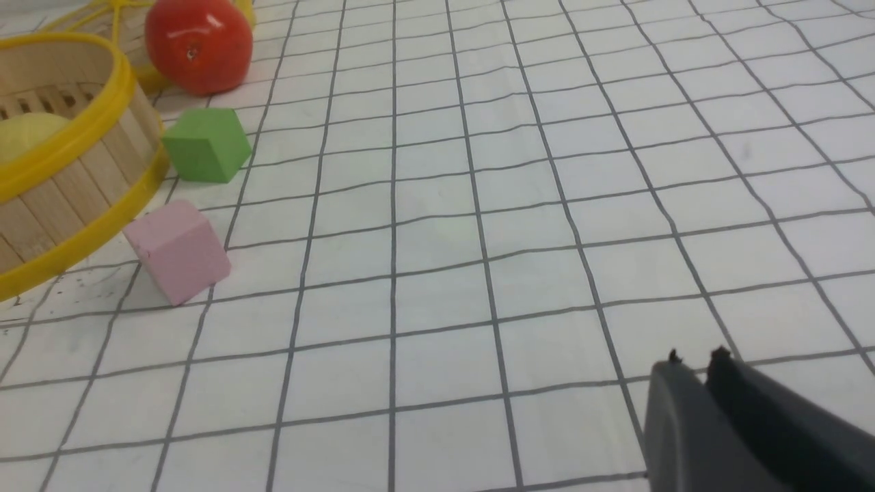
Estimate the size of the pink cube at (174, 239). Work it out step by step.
Real size ≈ 4.6 cm
Edges: (156, 209), (204, 289)
Size in pixels = sqrt((204 - 156)^2 + (289 - 209)^2) = 93 px
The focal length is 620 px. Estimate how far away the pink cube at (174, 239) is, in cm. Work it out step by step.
Distance from the camera = focal length * real size / size in pixels = 620 * 4.6 / 93 = 30.7 cm
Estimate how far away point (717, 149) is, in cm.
34.9
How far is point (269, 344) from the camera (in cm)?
29.2
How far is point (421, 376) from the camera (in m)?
0.27
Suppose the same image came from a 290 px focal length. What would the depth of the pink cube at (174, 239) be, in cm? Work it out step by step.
Distance from the camera = focal length * real size / size in pixels = 290 * 4.6 / 93 = 14.3 cm
